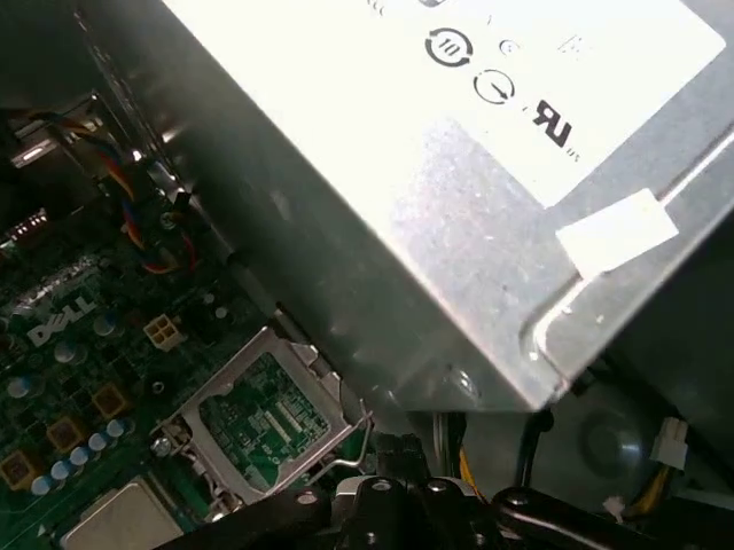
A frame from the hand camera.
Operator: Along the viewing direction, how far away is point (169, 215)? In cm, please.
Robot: 19.7
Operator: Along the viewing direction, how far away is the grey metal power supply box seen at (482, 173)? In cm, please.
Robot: 5.7
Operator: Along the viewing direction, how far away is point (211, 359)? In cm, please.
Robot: 18.4
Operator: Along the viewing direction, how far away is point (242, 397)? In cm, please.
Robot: 18.2
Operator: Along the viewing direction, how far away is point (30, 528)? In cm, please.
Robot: 16.1
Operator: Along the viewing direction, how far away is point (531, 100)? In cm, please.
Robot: 6.1
